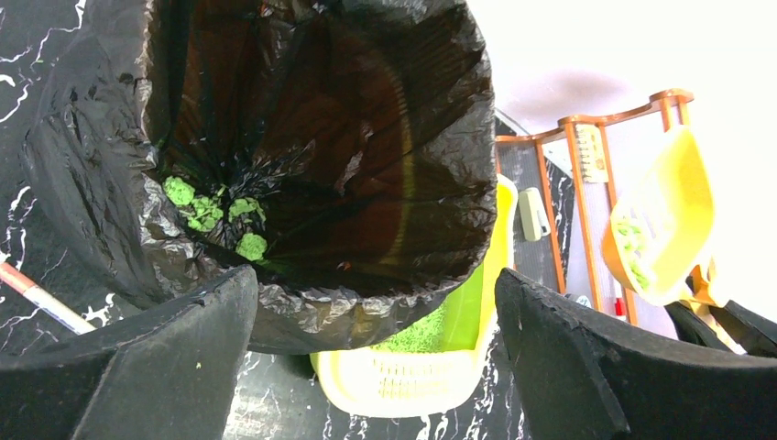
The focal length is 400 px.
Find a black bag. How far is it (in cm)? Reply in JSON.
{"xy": [306, 104], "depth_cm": 43.6}
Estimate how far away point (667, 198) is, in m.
0.296
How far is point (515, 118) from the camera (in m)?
0.860
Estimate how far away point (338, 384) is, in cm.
44.4
